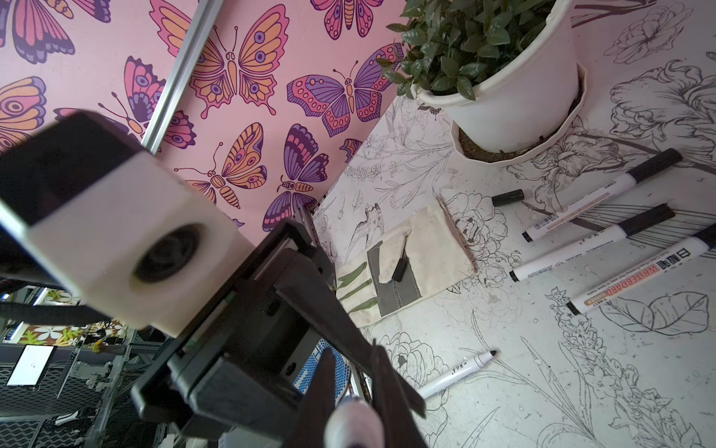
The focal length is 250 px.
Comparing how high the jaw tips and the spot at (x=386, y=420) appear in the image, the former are higher.
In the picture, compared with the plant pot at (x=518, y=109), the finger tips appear lower.
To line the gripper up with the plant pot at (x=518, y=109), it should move 18.8 centimetres to the right and 6.3 centimetres up.
